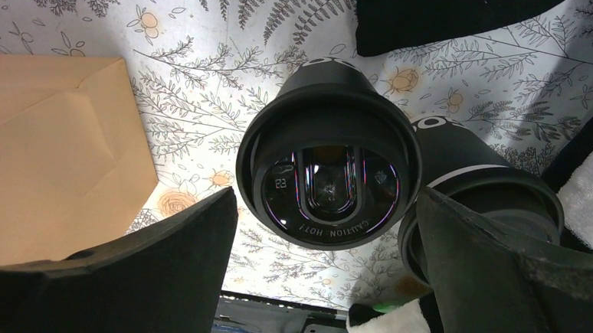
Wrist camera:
the brown paper bag near (x=80, y=180) offset from the gripper tips along pointing direction = 2.7 centimeters
the brown paper bag near (x=80, y=180) lateral side relative to the gripper = Left
